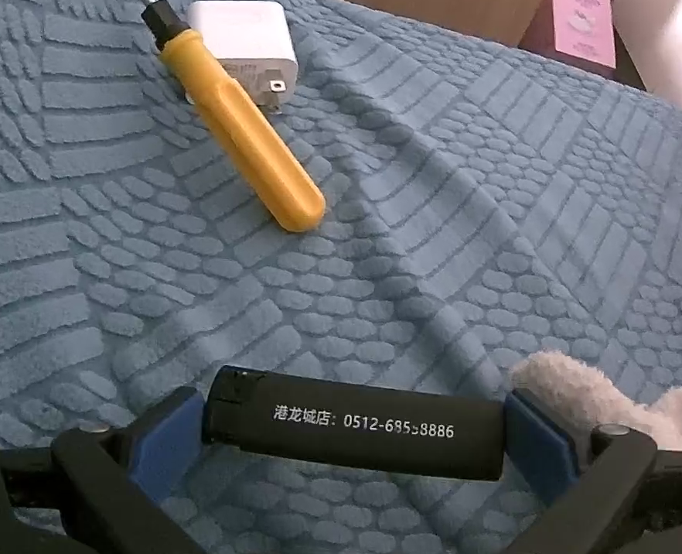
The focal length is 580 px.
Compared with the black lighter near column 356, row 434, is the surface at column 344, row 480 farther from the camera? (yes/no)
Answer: yes
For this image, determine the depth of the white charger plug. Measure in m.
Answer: 0.245
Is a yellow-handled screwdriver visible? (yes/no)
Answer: yes
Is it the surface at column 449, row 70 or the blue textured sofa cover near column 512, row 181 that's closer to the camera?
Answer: blue textured sofa cover near column 512, row 181
